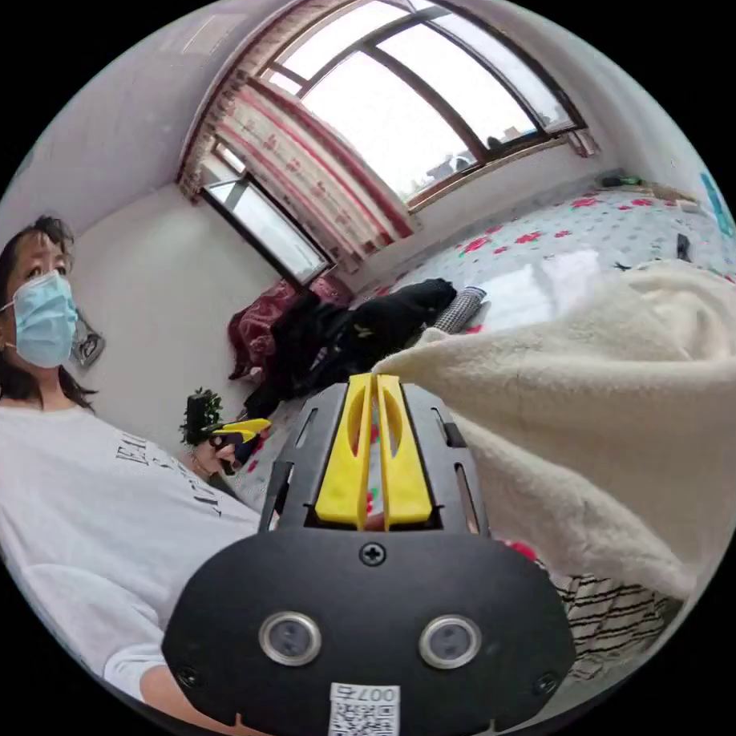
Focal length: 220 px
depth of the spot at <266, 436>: 145 cm.
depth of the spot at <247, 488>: 111 cm.
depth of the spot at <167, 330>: 182 cm.
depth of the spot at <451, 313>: 88 cm.
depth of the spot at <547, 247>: 89 cm.
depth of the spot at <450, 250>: 181 cm.
